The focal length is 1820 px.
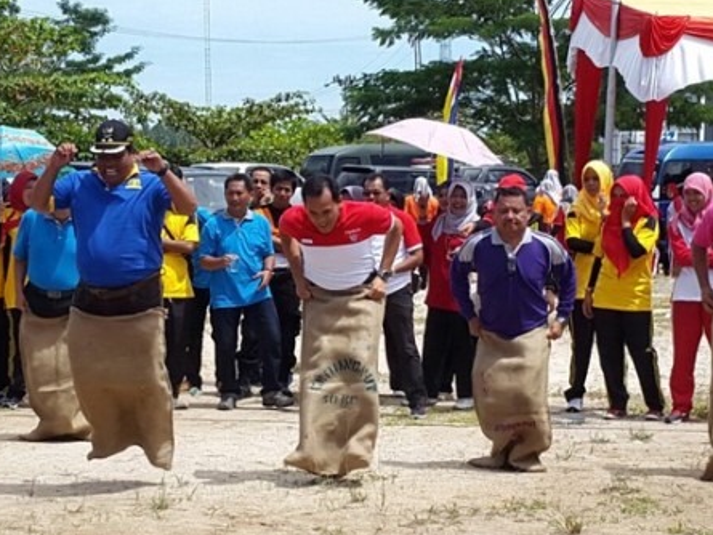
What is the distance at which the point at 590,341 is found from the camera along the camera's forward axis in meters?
13.2

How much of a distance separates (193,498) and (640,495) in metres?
2.29

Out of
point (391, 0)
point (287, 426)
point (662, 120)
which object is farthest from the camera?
point (391, 0)

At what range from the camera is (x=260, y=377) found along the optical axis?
14304mm

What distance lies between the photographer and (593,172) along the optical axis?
13.0 m

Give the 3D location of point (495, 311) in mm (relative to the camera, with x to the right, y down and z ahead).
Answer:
(783, 248, 10225)

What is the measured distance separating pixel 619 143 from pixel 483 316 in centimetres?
3496

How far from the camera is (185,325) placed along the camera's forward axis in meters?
13.5

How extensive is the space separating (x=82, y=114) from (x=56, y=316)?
2309 cm

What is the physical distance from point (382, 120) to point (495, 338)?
33731mm

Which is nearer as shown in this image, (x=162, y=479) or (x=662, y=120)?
(x=162, y=479)

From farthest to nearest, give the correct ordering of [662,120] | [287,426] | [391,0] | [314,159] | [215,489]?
[391,0], [314,159], [662,120], [287,426], [215,489]

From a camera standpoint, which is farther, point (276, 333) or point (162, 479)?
point (276, 333)

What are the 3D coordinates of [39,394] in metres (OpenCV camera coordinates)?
(-1.98, 0.80, 11.29)

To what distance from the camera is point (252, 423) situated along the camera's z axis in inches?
492

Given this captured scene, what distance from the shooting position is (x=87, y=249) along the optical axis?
365 inches

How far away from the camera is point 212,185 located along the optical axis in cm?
2242

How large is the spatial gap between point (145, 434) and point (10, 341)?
426cm

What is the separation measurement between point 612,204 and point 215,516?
5175 millimetres

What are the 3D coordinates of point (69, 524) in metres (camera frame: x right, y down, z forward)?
(-1.32, 1.19, 8.33)

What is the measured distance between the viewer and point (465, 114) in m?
44.5

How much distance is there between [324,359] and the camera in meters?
9.75

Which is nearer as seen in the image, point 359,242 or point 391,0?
point 359,242
